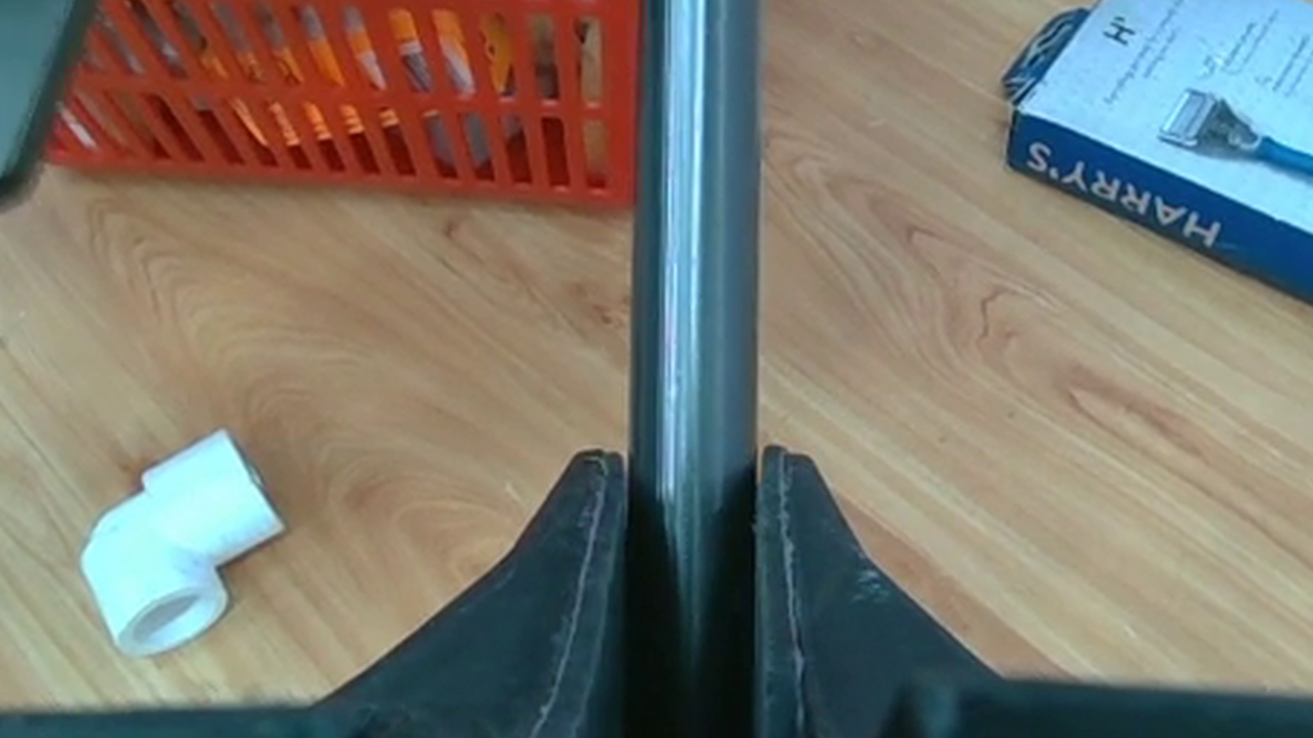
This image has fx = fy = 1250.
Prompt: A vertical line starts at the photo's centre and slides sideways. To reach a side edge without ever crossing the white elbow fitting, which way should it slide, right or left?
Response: right

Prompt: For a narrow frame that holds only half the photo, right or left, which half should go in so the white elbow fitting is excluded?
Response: right

